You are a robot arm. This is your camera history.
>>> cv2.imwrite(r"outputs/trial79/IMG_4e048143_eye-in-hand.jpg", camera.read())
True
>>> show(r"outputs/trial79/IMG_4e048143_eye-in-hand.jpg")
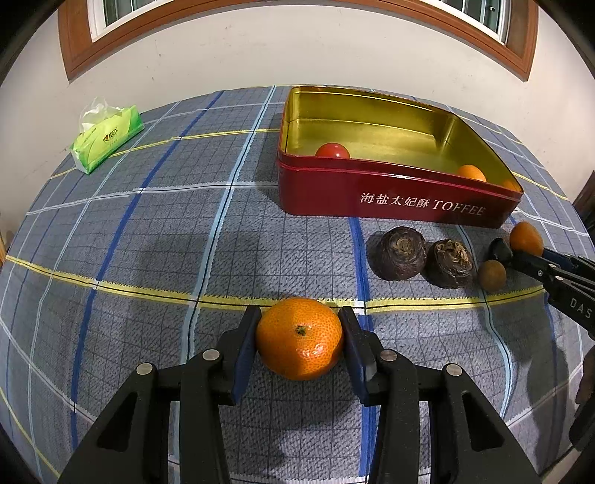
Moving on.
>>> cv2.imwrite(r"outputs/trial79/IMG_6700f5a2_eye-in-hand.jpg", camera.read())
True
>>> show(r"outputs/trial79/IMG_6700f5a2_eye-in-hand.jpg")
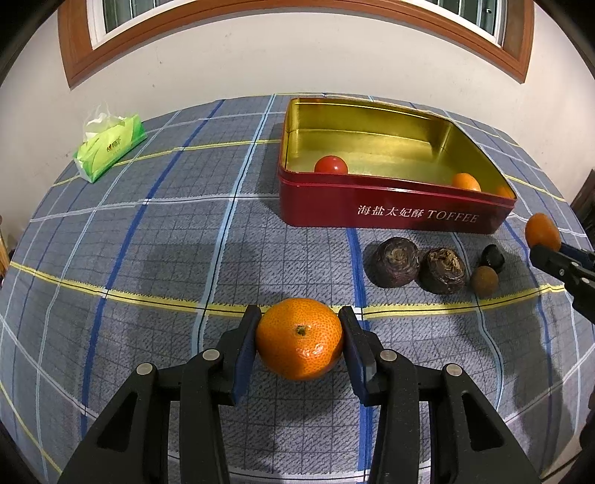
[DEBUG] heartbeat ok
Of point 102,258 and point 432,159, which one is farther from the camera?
point 432,159
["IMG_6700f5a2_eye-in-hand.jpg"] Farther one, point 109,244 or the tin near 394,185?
point 109,244
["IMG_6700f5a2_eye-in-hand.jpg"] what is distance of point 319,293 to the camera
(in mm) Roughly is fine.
about 150 millimeters
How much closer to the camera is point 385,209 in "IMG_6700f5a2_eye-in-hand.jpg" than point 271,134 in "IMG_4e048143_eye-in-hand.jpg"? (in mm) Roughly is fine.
83 millimeters
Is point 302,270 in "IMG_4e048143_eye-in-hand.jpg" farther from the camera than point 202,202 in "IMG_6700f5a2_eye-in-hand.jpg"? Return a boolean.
false
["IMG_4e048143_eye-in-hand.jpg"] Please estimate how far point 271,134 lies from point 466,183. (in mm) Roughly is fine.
about 213 millimeters
